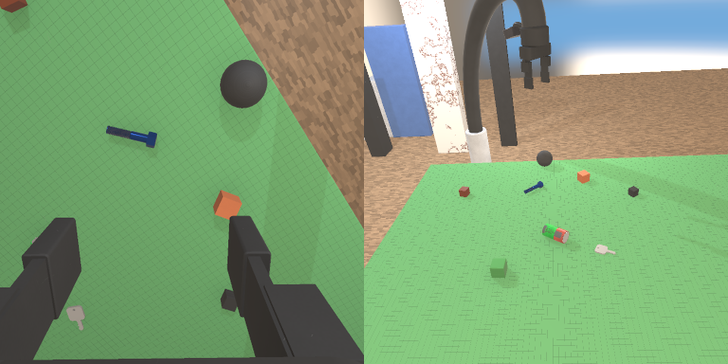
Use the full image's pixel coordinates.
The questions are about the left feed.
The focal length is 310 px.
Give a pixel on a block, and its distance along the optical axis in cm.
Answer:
(227, 205), 43.4 cm

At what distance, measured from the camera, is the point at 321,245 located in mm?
485

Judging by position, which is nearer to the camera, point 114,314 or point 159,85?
point 159,85

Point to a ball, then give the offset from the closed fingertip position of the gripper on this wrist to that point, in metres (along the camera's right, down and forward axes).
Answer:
(243, 83), offset (0.082, -0.138, 0.226)

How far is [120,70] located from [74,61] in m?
0.061

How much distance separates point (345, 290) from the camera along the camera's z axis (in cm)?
51.0

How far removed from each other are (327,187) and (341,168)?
0.975 m

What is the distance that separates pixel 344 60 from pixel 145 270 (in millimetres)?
1130

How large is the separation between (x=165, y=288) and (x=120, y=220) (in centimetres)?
13.9

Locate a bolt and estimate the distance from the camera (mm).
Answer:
(134,136), 418 mm

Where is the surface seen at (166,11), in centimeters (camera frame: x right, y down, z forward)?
(-1.9, -21.1, 38.5)

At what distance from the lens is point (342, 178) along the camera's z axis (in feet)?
4.359

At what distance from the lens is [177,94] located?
0.416m

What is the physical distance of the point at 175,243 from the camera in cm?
48.5

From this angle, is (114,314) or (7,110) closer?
(7,110)

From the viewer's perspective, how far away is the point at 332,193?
18.03 inches

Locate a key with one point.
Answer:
[75,314]

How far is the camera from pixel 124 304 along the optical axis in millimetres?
521

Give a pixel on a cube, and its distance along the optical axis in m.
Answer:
(228, 300), 0.491 m

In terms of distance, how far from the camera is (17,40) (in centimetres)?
39.6

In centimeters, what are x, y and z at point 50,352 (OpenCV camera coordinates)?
(-23.5, 30.4, 55.4)
